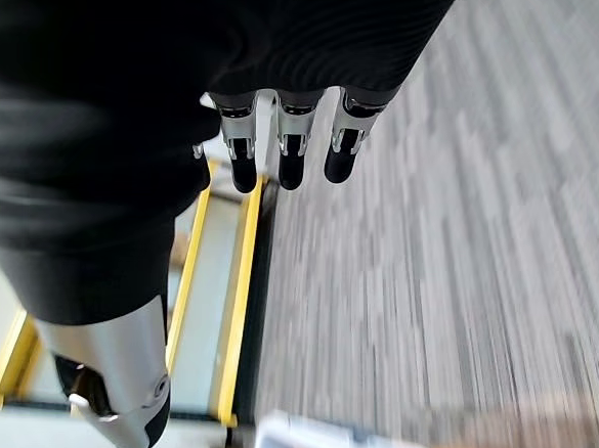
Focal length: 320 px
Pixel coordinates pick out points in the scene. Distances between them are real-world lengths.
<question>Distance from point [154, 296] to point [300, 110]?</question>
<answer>~10.4 centimetres</answer>
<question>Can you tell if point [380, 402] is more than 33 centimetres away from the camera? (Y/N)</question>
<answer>Y</answer>
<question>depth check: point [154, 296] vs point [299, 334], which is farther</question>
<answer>Point [299, 334]</answer>
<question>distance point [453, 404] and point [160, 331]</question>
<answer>~73.6 centimetres</answer>
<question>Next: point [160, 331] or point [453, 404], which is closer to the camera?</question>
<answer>Point [160, 331]</answer>
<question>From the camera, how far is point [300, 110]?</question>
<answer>~14.5 centimetres</answer>
